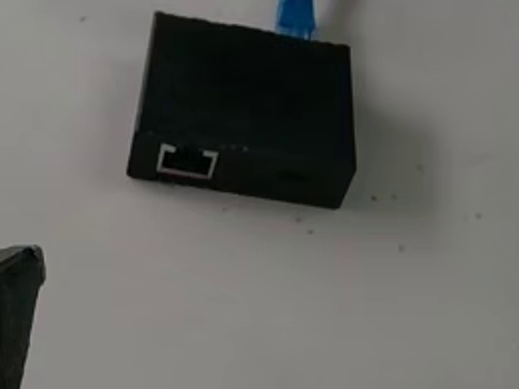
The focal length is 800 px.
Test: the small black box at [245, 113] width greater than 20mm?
Yep

